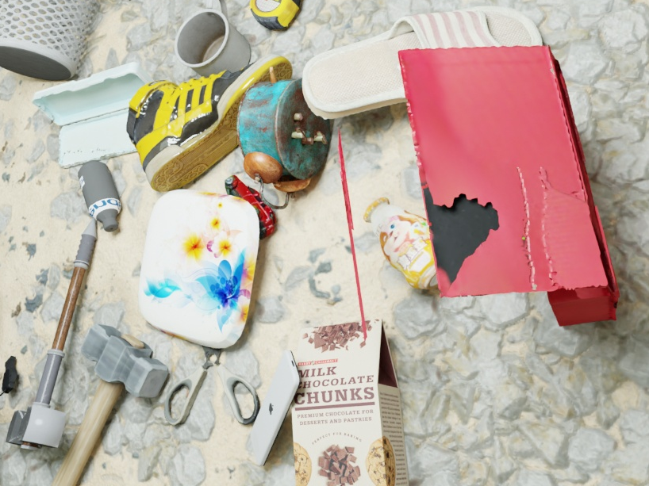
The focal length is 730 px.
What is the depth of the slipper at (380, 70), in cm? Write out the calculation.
Edge pixels: (305, 102), (520, 13)
True size across the view: about 25.4 cm
Apparent size = sqrt((520 - 305)^2 + (102 - 13)^2) = 233 px
Depth = focal length * true size / apparent size = 730 * 25.4 / 233 = 79.6 cm
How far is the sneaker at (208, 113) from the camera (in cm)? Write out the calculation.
Edge pixels: (131, 142), (292, 71)
True size across the view: about 23.0 cm
Apparent size = sqrt((292 - 131)^2 + (142 - 71)^2) = 176 px
Depth = focal length * true size / apparent size = 730 * 23.0 / 176 = 95.4 cm
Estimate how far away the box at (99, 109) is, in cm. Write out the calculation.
Edge pixels: (43, 111), (150, 79)
True size across the view: about 16.2 cm
Apparent size = sqrt((150 - 43)^2 + (111 - 79)^2) = 112 px
Depth = focal length * true size / apparent size = 730 * 16.2 / 112 = 105.6 cm
